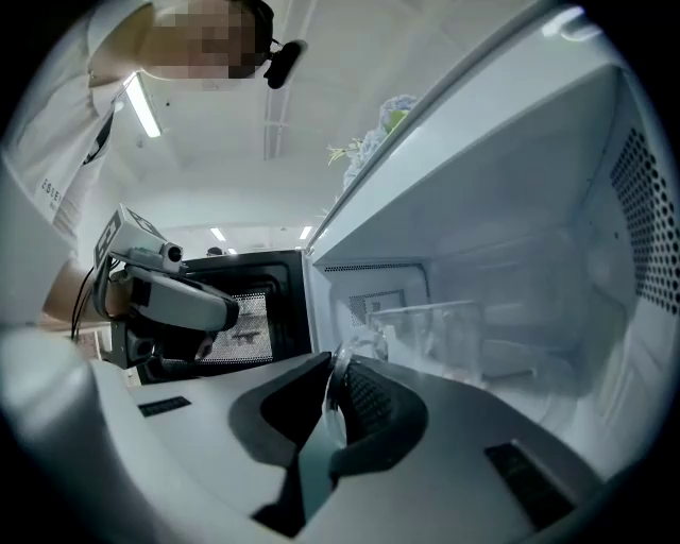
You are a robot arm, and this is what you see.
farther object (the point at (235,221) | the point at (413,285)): the point at (235,221)
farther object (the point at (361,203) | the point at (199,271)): the point at (199,271)
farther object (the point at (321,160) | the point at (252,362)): the point at (321,160)
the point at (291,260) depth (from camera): 24.2 centimeters
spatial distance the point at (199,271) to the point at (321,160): 329.7 centimeters
